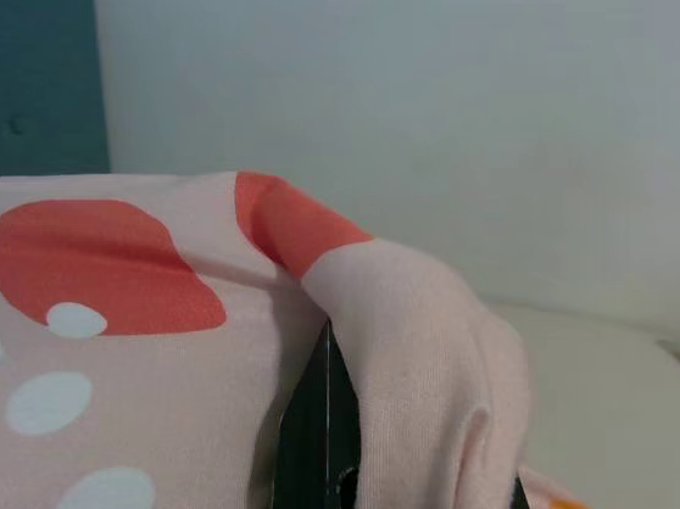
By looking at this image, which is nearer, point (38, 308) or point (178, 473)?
point (178, 473)

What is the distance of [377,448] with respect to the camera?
2.66 inches

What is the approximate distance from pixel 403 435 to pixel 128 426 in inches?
1.69

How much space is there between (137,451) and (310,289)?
0.145 ft

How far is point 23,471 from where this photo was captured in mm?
70

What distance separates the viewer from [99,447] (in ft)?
0.241

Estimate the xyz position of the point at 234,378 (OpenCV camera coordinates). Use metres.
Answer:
(-0.019, 0.023, 0.091)

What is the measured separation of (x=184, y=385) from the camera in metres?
0.087

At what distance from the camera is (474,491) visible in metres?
0.063

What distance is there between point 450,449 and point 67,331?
0.233 ft

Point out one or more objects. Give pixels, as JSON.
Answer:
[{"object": "wall", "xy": [429, 106]}]

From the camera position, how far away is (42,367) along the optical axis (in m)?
0.083

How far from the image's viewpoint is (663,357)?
903 mm

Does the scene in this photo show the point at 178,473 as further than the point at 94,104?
No

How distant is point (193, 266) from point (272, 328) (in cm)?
2.6

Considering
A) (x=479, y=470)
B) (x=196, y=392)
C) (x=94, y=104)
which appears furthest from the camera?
(x=94, y=104)

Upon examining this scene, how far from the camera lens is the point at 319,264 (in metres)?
0.104

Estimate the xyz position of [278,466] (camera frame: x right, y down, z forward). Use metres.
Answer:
(-0.008, 0.029, 0.067)
